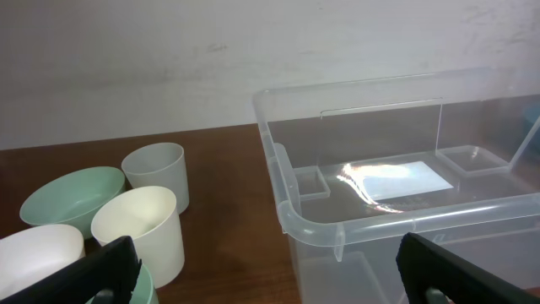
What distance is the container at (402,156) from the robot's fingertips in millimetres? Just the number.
419
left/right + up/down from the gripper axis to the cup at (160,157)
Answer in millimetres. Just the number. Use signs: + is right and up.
-151, -99
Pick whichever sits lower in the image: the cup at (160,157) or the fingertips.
the fingertips
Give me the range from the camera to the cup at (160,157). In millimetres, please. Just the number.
375
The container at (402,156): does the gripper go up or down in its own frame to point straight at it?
down
